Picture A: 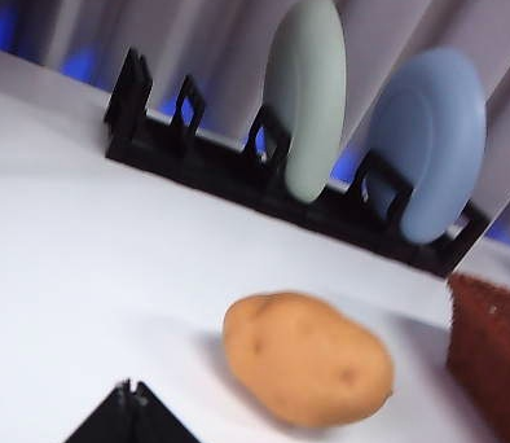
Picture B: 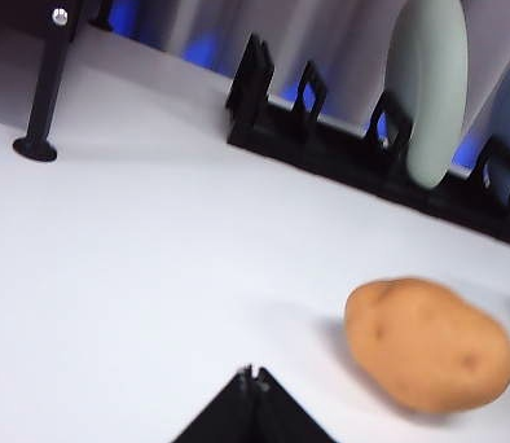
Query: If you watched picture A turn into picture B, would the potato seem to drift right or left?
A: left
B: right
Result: B: right
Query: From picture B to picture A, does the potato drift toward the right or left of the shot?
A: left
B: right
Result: A: left
